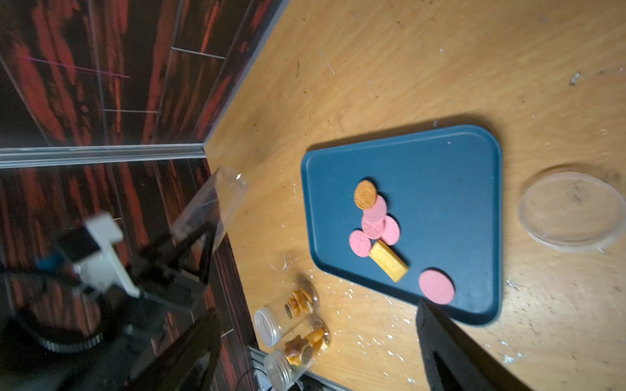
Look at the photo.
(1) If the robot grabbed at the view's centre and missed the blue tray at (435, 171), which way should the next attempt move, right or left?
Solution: right
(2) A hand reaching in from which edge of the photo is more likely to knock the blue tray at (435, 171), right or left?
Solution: right
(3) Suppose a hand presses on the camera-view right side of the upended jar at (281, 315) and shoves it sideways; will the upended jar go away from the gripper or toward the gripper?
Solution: away from the gripper
